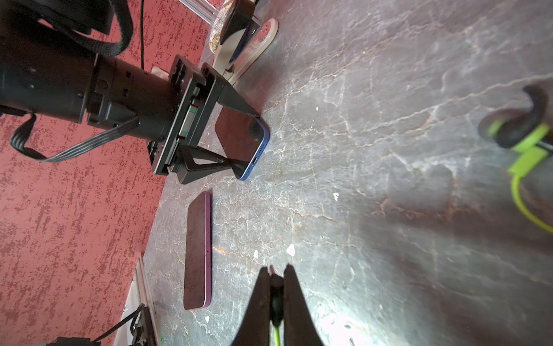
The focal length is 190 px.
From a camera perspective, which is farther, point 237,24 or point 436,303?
point 237,24

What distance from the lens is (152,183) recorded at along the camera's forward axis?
58.5cm

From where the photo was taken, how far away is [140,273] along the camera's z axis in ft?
1.720

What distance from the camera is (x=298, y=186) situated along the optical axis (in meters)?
0.178

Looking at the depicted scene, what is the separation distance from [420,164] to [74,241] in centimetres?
72.0

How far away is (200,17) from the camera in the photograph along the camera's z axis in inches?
24.49

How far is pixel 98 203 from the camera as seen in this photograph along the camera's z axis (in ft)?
1.677

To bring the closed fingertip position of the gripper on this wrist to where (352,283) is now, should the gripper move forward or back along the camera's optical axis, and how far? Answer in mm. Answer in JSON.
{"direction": "forward", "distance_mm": 30}

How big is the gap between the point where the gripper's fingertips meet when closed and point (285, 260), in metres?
0.079

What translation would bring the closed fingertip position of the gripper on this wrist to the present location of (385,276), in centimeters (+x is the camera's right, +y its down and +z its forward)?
(6.5, 0.8, 1.7)

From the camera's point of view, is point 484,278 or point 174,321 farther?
point 174,321

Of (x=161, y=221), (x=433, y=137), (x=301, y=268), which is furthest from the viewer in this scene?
(x=161, y=221)

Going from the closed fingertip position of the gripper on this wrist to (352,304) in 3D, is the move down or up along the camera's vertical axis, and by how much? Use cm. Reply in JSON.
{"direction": "down", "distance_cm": 2.9}

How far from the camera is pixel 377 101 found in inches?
5.56

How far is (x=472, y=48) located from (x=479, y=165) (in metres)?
0.063

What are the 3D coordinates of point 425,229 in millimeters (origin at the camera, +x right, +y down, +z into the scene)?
(82, 30, 104)

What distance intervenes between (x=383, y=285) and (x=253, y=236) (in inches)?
5.16

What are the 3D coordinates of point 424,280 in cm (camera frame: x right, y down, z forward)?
(7.8, 5.4, 10.0)

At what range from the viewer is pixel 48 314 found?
47.3 cm

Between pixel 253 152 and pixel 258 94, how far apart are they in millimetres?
88

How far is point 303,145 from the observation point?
186mm

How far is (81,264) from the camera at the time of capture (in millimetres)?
502

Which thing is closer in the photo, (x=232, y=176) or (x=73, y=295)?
(x=232, y=176)

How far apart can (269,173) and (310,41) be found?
14.4 cm

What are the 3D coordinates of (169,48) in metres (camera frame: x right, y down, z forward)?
(-0.309, -0.335, 0.575)

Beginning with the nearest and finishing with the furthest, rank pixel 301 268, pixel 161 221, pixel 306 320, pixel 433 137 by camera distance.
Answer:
pixel 306 320 < pixel 433 137 < pixel 301 268 < pixel 161 221
